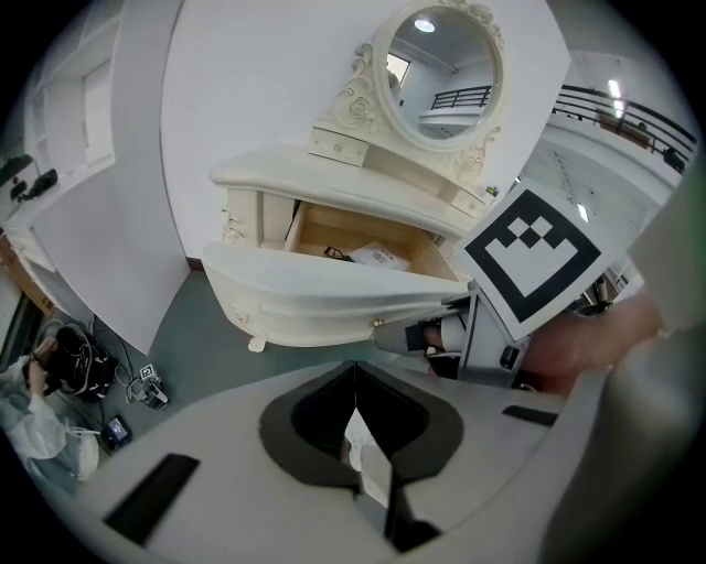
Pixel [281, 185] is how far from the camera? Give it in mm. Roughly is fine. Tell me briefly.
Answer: 223 mm.
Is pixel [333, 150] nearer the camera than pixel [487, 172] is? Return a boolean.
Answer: True
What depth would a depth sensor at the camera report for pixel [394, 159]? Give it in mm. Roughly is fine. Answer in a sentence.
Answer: That's 474 mm.
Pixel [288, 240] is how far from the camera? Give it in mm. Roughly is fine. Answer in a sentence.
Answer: Its depth is about 217 mm.
